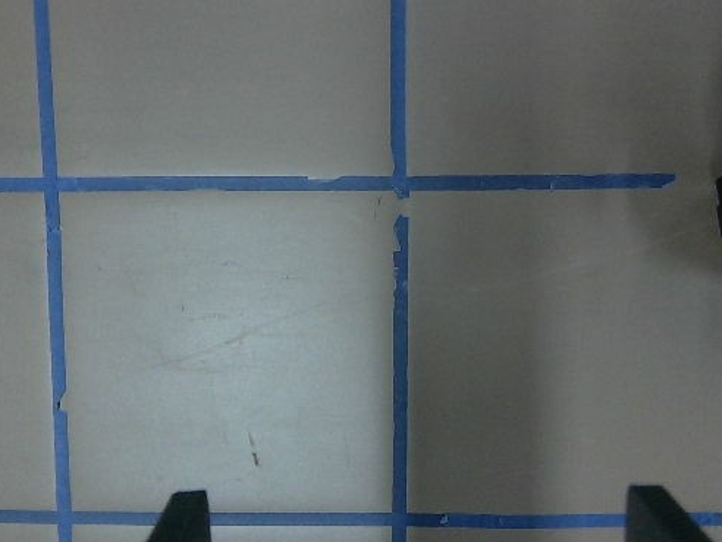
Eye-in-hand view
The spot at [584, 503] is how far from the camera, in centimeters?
It's roughly 48.1 centimeters from the lens.

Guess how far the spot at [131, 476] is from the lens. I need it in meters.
The camera is 0.485 meters from the spot at [131, 476].

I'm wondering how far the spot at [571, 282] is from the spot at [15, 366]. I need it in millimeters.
Close to 389 millimeters.

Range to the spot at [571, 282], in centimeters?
46.2 centimeters.

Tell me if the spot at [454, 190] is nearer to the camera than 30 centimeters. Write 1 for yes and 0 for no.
0

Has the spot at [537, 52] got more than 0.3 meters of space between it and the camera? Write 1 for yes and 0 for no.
1

